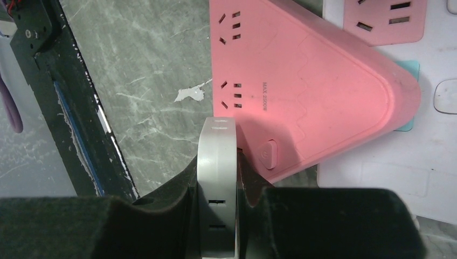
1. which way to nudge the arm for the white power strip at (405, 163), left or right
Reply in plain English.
To line up with the white power strip at (405, 163), the gripper must shift right.
